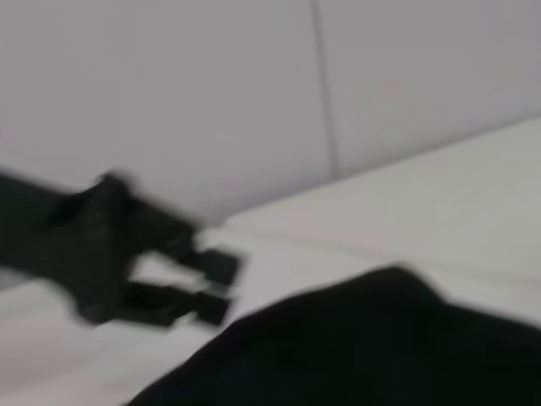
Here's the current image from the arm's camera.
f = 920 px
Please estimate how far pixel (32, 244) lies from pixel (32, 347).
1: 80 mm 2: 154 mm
2

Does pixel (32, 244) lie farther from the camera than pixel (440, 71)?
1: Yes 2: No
2

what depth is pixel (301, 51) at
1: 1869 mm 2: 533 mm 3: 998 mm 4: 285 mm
3

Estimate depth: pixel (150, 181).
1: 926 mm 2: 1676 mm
1

